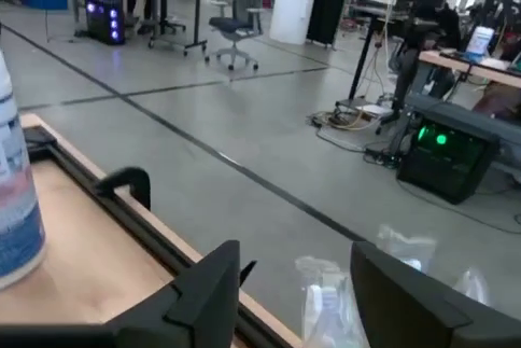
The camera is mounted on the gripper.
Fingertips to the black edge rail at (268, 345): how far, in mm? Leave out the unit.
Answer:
235
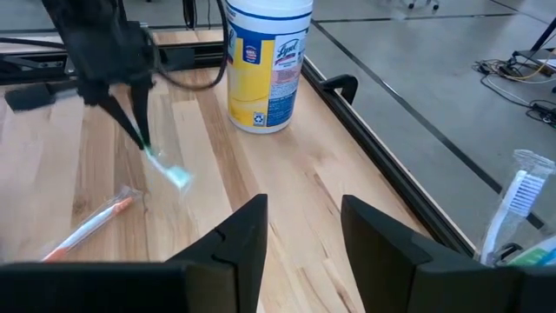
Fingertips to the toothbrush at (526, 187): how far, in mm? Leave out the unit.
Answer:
184
